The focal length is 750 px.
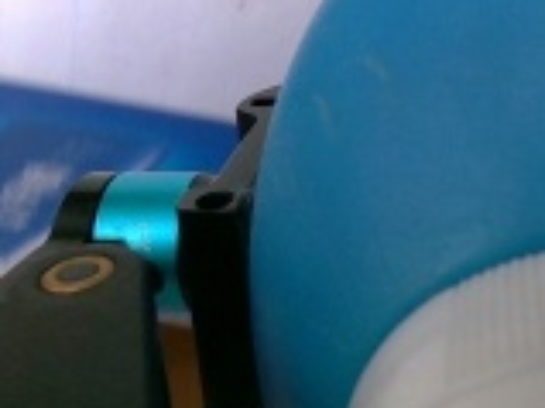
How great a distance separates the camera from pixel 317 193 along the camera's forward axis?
0.084 metres

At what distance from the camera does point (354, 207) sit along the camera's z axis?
81 millimetres

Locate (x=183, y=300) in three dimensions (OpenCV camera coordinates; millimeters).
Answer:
(-10, 12, 101)

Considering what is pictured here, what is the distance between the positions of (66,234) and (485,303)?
59mm

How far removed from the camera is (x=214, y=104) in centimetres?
37.5

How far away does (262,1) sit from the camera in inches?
13.78

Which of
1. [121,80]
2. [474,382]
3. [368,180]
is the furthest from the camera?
[121,80]

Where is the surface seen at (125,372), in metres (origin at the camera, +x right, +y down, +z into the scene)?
(-0.012, 0.015, 0.074)

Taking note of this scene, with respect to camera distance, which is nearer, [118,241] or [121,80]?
[118,241]

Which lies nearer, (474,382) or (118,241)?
(474,382)

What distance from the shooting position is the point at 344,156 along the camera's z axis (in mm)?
82

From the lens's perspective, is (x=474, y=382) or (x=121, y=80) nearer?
(x=474, y=382)

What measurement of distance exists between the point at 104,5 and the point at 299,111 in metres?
0.299

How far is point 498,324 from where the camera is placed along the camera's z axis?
0.064 metres

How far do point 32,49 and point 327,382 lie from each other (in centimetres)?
33.0

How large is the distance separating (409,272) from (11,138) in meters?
0.275

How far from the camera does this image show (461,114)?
0.075 m

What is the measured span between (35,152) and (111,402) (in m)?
0.260

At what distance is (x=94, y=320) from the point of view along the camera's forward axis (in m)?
0.082

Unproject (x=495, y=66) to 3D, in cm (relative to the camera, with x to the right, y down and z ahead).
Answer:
(2.3, -1.4, 7.4)

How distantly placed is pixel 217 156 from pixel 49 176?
0.069m

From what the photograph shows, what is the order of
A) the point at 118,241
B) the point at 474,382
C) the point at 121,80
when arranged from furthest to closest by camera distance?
1. the point at 121,80
2. the point at 118,241
3. the point at 474,382

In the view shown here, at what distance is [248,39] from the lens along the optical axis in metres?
0.359
